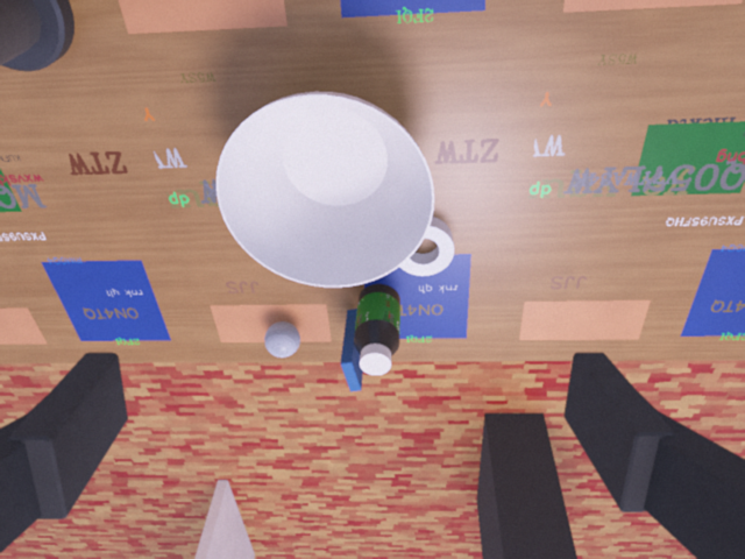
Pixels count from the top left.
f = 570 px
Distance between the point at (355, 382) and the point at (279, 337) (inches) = 4.0
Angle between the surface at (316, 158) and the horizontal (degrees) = 0
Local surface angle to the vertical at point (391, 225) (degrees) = 29
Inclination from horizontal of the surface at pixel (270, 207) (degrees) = 59
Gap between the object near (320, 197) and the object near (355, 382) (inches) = 3.7
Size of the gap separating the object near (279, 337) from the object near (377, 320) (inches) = 2.9
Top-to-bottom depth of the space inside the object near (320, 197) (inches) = 3.0
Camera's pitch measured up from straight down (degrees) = 38
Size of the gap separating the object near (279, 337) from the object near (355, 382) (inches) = 2.2
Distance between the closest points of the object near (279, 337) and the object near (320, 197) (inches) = 5.0
